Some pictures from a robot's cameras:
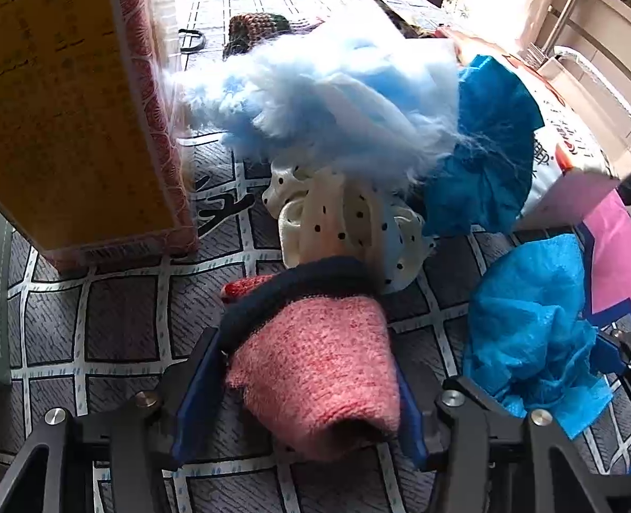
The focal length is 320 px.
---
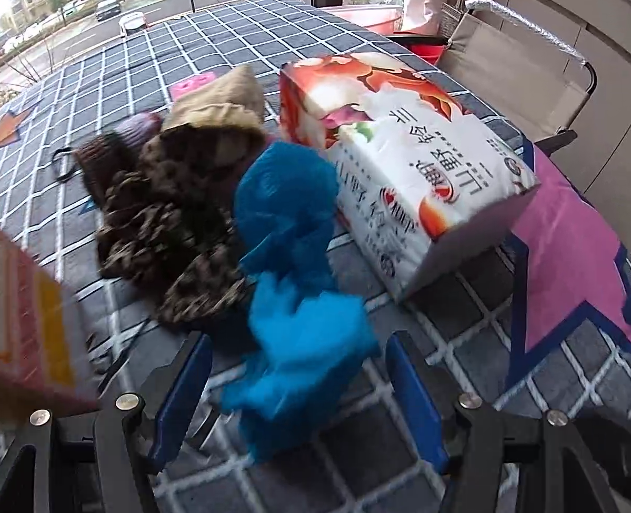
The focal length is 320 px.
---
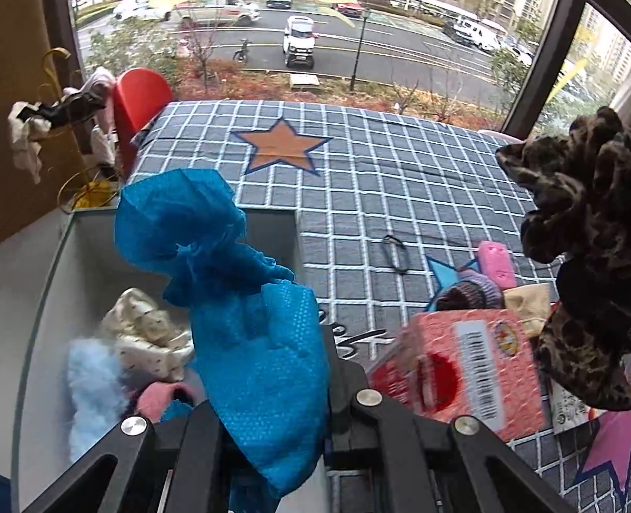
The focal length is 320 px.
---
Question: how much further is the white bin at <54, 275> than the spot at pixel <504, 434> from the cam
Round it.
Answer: about 7 cm

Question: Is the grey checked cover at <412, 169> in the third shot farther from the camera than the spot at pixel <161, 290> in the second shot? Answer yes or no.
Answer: yes

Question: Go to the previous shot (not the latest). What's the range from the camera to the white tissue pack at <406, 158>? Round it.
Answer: about 14 cm

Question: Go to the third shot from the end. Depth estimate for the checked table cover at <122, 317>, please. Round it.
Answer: about 14 cm

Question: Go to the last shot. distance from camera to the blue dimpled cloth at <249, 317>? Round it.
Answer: about 9 cm

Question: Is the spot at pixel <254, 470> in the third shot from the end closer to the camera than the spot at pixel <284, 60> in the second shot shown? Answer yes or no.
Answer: yes

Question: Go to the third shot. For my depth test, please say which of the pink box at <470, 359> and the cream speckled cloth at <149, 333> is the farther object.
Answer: the cream speckled cloth

